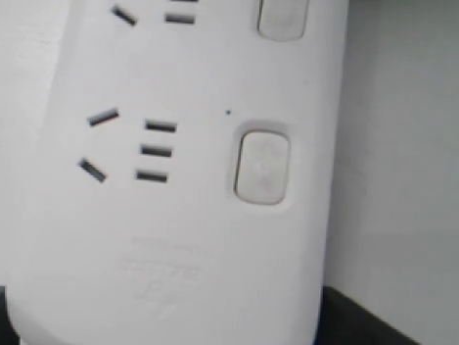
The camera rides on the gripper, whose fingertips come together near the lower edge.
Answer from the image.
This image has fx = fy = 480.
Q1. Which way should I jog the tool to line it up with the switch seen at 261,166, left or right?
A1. right

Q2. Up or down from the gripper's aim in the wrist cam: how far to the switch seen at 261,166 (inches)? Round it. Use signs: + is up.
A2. 2

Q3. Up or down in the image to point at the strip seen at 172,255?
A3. up

